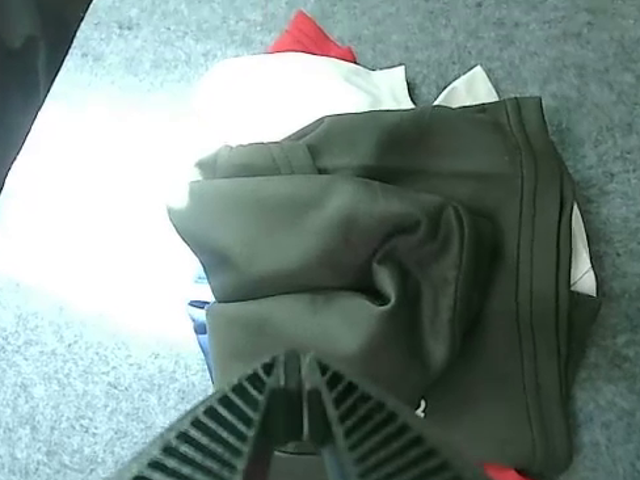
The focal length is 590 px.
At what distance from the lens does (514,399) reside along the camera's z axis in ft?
0.933

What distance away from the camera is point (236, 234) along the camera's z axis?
27.0 cm

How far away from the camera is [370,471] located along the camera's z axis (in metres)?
0.091

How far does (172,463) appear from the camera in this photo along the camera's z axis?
0.306 ft

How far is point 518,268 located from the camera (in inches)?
11.13

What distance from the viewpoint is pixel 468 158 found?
0.292 meters

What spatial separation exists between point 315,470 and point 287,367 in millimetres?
165

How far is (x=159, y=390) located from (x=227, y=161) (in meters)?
0.162

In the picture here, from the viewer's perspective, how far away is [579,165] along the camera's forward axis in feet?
1.113

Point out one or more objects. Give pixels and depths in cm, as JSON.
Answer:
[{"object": "dark shirt", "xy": [442, 257], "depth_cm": 26.3}]

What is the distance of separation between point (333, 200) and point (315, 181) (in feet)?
0.048

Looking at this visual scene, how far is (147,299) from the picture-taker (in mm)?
393

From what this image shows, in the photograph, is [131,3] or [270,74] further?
[131,3]

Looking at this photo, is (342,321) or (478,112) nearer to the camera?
(342,321)

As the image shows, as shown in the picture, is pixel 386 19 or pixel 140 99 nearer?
pixel 386 19

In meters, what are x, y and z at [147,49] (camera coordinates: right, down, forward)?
(-0.134, -0.148, 0.473)

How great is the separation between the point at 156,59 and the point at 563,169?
320 millimetres

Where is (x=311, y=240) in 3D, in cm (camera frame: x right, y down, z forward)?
(-0.4, 0.0, 26.5)
